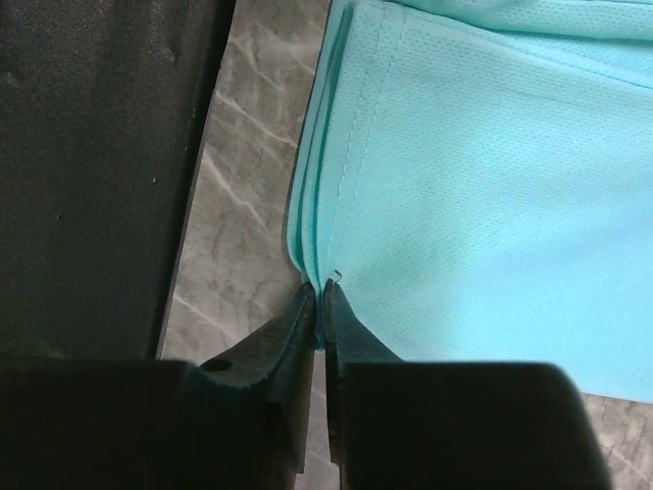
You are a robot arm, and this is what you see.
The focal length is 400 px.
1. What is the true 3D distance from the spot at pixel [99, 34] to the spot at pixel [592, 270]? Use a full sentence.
The distance from the spot at pixel [99, 34] to the spot at pixel [592, 270] is 19.4cm.
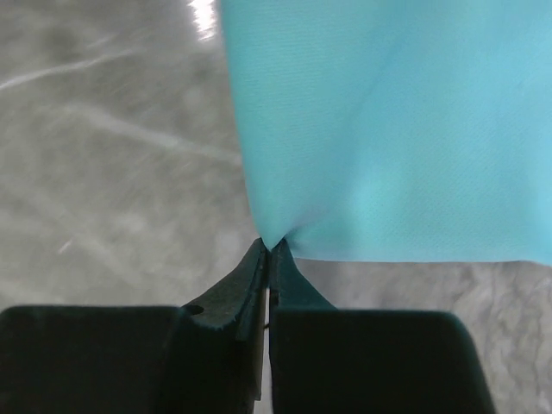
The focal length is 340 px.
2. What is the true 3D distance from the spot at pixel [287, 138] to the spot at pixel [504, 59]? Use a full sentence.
The distance from the spot at pixel [287, 138] to the spot at pixel [504, 59] is 10.0cm.
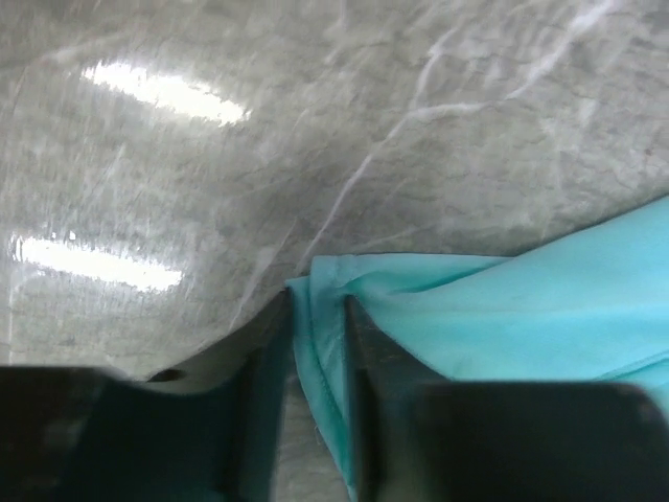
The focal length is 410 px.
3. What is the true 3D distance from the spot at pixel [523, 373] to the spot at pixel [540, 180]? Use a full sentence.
The distance from the spot at pixel [523, 373] to the spot at pixel [540, 180] is 8.1cm.
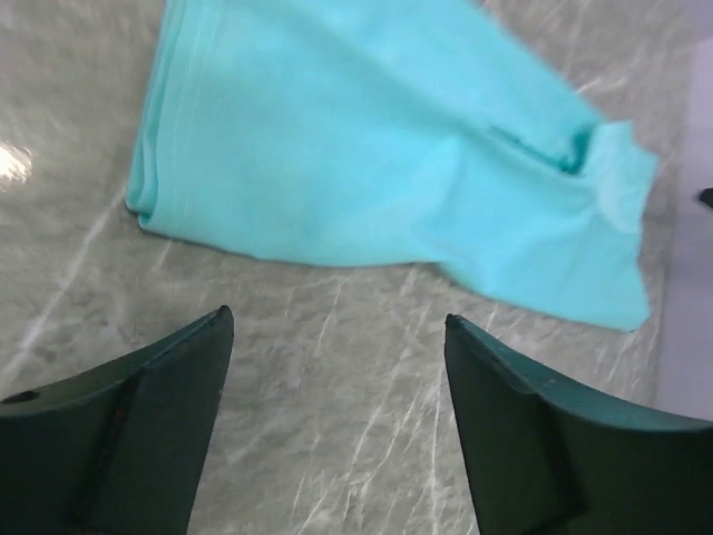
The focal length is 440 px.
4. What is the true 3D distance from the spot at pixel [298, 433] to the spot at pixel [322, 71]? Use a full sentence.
The distance from the spot at pixel [298, 433] to the spot at pixel [322, 71] is 20.9cm.
